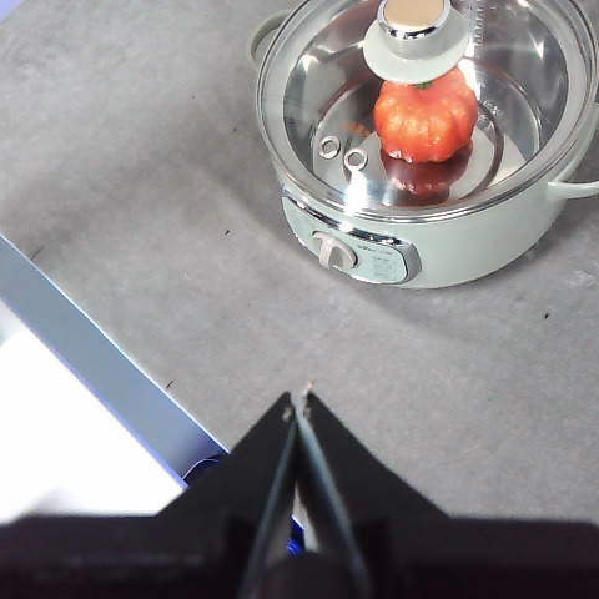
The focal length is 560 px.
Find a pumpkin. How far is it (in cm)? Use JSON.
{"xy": [427, 115], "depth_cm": 43.2}
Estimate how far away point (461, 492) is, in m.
0.428
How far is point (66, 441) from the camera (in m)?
0.506
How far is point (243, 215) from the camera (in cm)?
55.8
